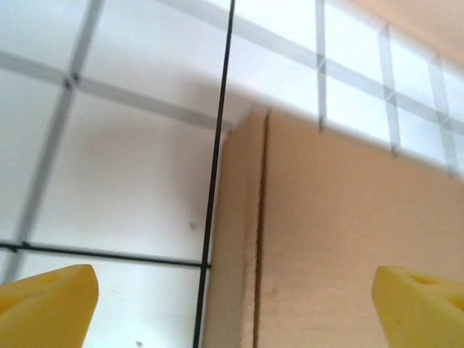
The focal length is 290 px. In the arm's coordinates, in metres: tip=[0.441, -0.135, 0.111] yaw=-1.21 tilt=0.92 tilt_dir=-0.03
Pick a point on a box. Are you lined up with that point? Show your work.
Box: at (320, 208)
Spot straight below the gripper: (164, 282)
Gap right in the picture ≈ 0.077 m
Gap up in the picture ≈ 0.043 m
Picture right, in the arm's axes = (cos(yaw), sin(yaw)) = (cos(-1.21), sin(-1.21)) = (0.353, -0.936)
Picture up, in the arm's axes = (-sin(yaw), cos(yaw)) = (0.936, 0.353)
Move = gap right × picture right + gap up × picture up = 0.077 × (0.353, -0.936) + 0.043 × (0.936, 0.353) = (0.067, -0.057) m
Target = tip + move = (0.441, -0.135) + (0.067, -0.057) = (0.508, -0.192) m
Length of the move = √(0.067² + (-0.057)²) = 0.088 m
Lined up (within 0.02 m)? 0.088 ≥ 0.02, so no
